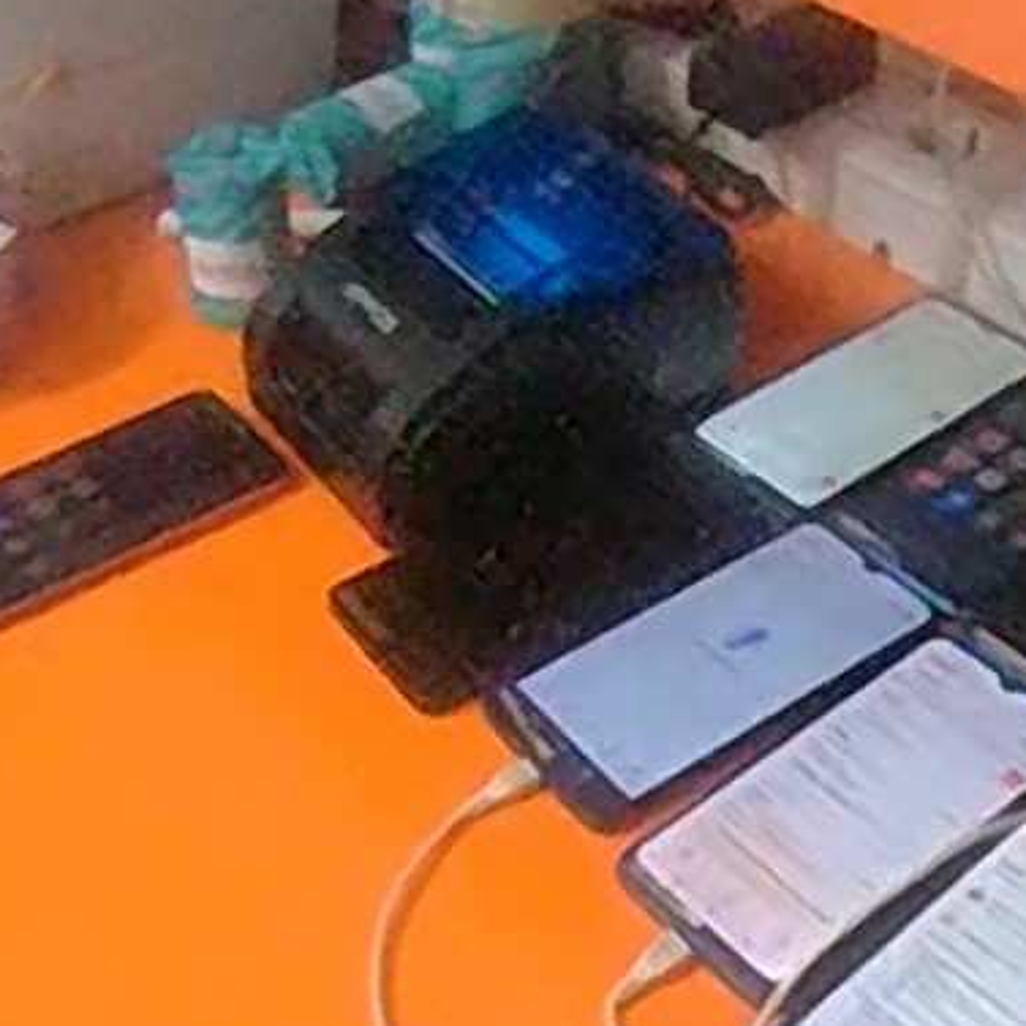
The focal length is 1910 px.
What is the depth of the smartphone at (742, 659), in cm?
70.4
